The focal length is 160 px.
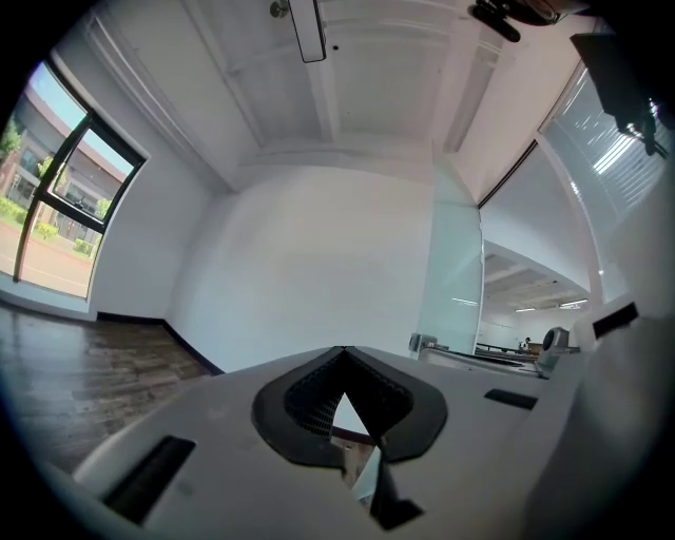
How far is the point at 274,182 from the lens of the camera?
167.2 centimetres

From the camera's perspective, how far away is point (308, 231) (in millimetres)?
1438

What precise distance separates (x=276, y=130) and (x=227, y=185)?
1.25m

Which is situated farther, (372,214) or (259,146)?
(259,146)

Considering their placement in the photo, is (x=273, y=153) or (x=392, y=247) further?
(x=273, y=153)

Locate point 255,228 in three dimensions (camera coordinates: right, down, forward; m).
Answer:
(-0.885, -0.420, 1.523)

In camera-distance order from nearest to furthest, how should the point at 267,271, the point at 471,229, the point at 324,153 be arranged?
the point at 471,229
the point at 267,271
the point at 324,153

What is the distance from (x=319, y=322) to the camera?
1219 millimetres

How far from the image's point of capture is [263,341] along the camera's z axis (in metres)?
1.22

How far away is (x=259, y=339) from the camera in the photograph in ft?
4.02

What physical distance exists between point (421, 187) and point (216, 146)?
8.311ft

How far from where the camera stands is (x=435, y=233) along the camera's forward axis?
26.24 inches

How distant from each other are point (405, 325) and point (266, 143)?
126.86 inches

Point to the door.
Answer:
[456, 264]

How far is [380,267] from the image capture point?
128.4 cm

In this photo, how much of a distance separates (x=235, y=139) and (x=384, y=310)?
285.6 centimetres

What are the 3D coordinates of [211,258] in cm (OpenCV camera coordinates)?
(-144.9, -10.8, 150.2)

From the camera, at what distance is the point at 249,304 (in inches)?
51.83
